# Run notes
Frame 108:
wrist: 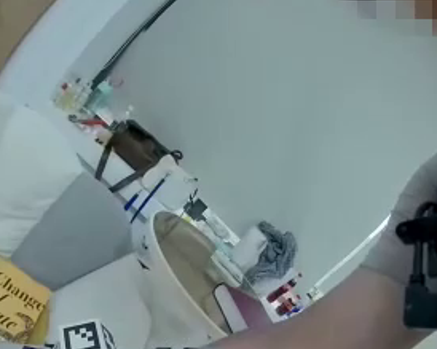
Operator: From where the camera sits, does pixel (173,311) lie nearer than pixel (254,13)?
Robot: yes
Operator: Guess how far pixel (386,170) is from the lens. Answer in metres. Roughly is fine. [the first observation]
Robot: 1.3
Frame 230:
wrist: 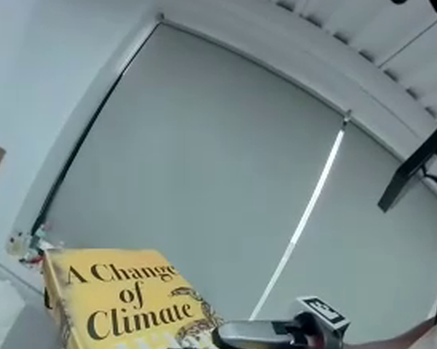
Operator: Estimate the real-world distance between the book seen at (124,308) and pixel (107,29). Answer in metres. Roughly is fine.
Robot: 2.2
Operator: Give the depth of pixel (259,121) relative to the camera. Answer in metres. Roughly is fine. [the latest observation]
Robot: 1.9
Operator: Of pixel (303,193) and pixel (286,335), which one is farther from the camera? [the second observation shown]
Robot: pixel (303,193)
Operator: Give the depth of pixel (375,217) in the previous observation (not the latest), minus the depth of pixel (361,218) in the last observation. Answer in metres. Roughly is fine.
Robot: -0.5
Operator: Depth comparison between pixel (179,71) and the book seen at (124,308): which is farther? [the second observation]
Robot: pixel (179,71)
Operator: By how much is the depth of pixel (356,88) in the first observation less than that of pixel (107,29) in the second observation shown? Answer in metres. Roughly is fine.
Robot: 0.5
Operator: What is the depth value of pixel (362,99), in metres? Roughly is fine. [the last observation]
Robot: 1.9
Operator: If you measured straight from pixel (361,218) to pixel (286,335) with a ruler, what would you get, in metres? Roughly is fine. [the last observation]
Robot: 1.9
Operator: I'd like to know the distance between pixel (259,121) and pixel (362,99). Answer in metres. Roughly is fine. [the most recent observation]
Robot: 0.9
